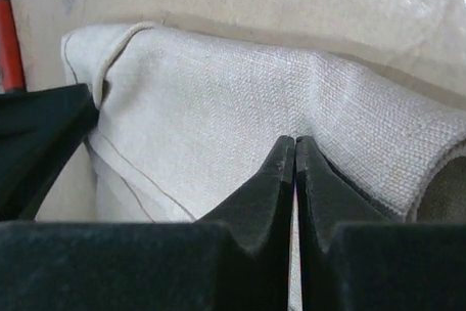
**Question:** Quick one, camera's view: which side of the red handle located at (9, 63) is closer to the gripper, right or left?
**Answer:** Right

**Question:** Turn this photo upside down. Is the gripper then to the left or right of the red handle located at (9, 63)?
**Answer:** Left

